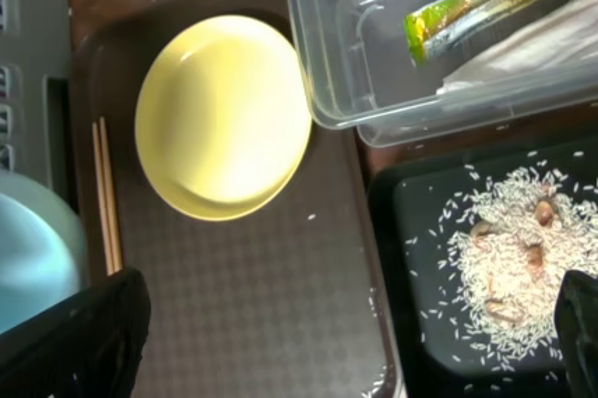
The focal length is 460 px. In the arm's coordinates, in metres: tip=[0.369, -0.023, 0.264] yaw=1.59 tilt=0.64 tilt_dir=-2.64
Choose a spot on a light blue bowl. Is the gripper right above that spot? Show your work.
Light blue bowl: pixel (2, 224)
Going straight down, the gripper lands at: (462, 232)
Error right in the image ≈ -0.285 m
Error up in the image ≈ 0.006 m
Image right, in the arm's axes = (cos(yaw), sin(yaw)) = (cos(1.59), sin(1.59)) = (-0.019, 1.000)
Image up, in the arm's axes = (-sin(yaw), cos(yaw)) = (-1.000, -0.019)
Move = error right · image right + error up · image up = -0.285 · (-0.019, 1.000) + 0.006 · (-1.000, -0.019) = (-0.001, -0.285) m
Target = tip + move = (0.369, -0.023) + (-0.001, -0.285) = (0.368, -0.308) m
Distance to move = √((-0.001)² + (-0.285)²) = 0.285 m
Lined up (within 0.02 m)? 0.285 ≥ 0.02, so no
